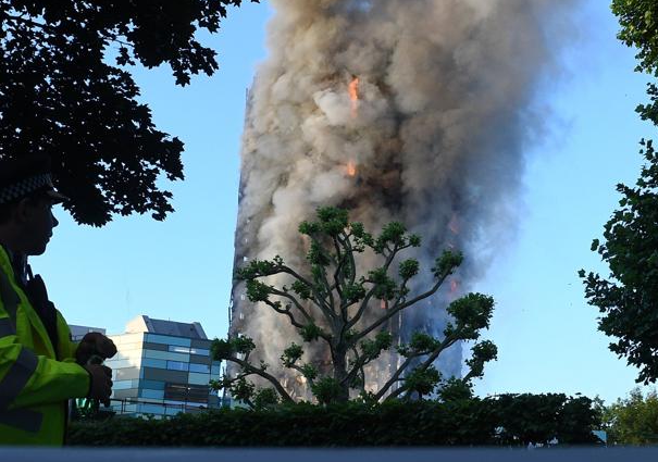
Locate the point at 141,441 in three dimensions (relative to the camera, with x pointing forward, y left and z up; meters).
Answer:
(18.79, 3.21, -3.65)

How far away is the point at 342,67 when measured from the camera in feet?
212

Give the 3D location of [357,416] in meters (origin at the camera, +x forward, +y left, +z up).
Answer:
(15.89, -0.43, -2.78)

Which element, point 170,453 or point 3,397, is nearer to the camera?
point 170,453

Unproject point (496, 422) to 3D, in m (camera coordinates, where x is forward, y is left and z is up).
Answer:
(14.38, -2.30, -2.63)

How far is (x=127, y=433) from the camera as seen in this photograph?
18.8m

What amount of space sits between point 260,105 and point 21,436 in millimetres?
65111

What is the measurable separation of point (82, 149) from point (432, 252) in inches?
2170

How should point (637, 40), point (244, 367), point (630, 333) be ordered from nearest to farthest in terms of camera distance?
1. point (630, 333)
2. point (637, 40)
3. point (244, 367)

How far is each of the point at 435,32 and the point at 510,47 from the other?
16.3 ft

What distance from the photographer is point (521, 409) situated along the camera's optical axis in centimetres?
1423

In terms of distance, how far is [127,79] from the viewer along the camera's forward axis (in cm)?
1309

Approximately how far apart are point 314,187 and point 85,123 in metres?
50.5

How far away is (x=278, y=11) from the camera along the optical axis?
67.0 metres

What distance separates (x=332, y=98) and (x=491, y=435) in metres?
51.3

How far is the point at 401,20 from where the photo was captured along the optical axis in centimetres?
6577

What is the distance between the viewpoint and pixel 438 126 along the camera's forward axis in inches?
2572

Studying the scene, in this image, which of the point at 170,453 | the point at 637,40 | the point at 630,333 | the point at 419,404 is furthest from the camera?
the point at 637,40

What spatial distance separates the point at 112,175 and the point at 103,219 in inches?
23.2

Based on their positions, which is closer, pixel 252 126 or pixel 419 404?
pixel 419 404

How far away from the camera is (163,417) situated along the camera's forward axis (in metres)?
19.6

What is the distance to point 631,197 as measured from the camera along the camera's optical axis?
20336 mm

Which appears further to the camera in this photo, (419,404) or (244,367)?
(244,367)
